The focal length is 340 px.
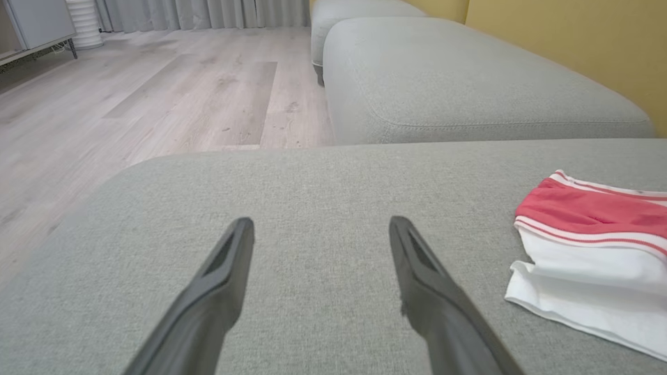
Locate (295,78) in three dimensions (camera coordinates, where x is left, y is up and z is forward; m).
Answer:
(0.213, 0.616, 1.942)

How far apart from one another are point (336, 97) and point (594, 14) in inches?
25.86

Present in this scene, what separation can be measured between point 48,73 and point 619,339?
288.3cm

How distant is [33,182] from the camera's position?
3.401 ft

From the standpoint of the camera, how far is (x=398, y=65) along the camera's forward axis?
0.791 meters

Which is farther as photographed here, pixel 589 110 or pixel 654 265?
pixel 589 110

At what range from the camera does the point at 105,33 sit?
3.271 metres

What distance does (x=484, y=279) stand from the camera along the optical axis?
0.236m

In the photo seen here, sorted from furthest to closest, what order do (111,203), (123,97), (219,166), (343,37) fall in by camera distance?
1. (123,97)
2. (343,37)
3. (219,166)
4. (111,203)

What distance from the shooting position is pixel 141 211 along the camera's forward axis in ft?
1.044

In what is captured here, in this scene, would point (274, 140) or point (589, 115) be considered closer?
point (589, 115)

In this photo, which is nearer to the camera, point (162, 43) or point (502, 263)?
point (502, 263)

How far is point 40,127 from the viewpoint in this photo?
1.392 meters

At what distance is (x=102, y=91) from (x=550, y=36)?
202.0cm

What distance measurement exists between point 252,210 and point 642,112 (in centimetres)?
76.2

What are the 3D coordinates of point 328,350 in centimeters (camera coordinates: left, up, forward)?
(0.3, -9.6, 19.5)

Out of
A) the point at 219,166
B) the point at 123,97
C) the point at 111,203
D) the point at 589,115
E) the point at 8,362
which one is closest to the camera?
the point at 8,362

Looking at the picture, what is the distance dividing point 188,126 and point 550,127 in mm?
1253

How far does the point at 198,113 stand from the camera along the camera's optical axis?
4.957ft

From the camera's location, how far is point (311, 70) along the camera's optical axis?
2069 mm

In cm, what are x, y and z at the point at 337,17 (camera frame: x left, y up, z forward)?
(-1.9, 80.6, 163.6)

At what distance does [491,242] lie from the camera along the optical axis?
0.266 meters

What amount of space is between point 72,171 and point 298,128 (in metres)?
0.806
